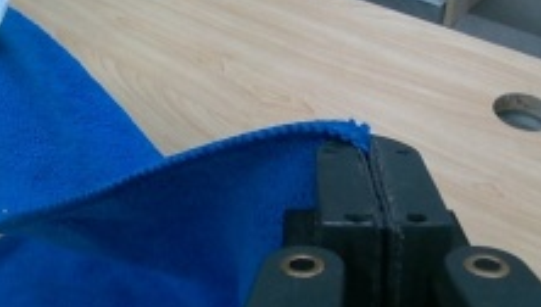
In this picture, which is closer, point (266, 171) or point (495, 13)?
point (266, 171)

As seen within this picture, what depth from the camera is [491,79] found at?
17.36 inches

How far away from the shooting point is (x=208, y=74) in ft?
1.536

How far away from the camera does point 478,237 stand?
0.320 metres

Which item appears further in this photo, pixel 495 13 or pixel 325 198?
pixel 495 13

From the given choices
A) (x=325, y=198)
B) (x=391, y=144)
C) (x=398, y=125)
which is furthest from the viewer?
(x=398, y=125)

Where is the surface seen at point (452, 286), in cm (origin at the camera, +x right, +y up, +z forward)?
(2.3, -1.7, 6.5)

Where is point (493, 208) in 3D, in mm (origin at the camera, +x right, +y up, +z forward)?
(146, -36, 336)

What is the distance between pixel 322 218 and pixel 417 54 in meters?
0.427

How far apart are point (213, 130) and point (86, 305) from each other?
168 millimetres

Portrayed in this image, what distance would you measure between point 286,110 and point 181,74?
10.7cm

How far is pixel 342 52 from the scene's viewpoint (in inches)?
19.09

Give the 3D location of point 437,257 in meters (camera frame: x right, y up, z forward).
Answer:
(0.025, -0.015, 0.076)

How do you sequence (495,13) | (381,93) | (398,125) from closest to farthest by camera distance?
(398,125) → (381,93) → (495,13)

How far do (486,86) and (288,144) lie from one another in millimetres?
356

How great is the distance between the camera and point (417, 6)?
1.649m

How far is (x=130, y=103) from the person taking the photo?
0.442 meters

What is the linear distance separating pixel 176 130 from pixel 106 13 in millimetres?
218

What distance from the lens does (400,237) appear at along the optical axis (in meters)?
0.076

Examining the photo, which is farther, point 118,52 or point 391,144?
point 118,52

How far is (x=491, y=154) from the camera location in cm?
37.4

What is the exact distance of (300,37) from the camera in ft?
1.666
